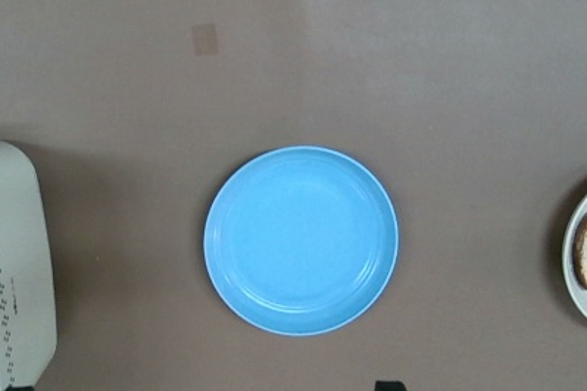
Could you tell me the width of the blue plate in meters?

Approx. 0.198 meters

